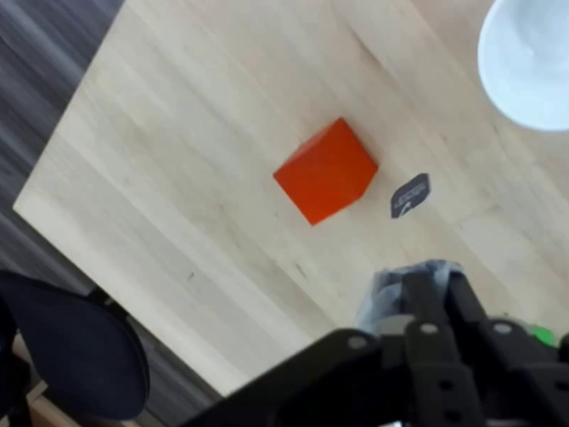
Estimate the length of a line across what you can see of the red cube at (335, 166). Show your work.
Actual span ≈ 7.0 cm
Edge pixels: (292, 201), (363, 145)
Apparent span = √((363 - 292)² + (201 - 145)²) = 90 px
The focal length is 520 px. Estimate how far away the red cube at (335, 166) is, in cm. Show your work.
Depth = focal length · actual span / apparent span = 520 · 7.0 / 90 = 40.4 cm
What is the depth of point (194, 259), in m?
0.54
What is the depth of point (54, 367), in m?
1.46
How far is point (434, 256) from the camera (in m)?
0.44
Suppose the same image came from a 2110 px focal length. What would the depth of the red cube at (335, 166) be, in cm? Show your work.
Depth = focal length · actual span / apparent span = 2110 · 7.0 / 90 = 164.1 cm
